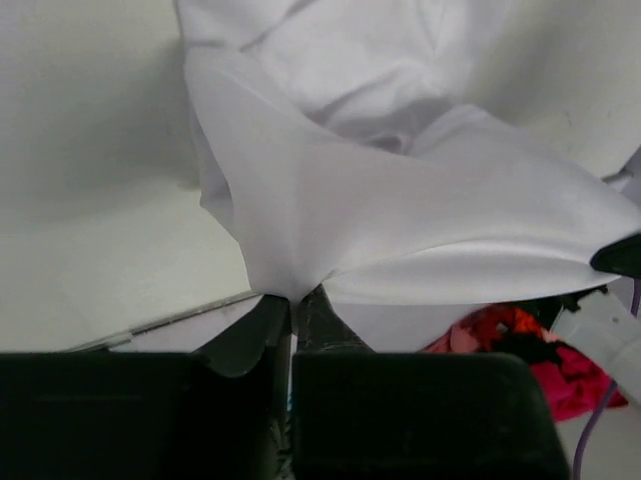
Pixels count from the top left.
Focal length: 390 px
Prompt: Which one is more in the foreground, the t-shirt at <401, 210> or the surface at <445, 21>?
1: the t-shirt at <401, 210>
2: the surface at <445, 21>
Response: 1

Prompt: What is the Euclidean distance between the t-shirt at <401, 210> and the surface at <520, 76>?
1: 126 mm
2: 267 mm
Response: 2

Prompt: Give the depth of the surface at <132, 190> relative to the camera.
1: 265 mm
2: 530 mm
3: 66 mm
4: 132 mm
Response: 1

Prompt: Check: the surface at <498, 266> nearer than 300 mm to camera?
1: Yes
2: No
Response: 1

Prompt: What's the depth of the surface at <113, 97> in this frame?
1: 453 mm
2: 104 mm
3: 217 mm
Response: 3

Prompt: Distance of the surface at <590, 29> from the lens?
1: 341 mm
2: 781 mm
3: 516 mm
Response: 1

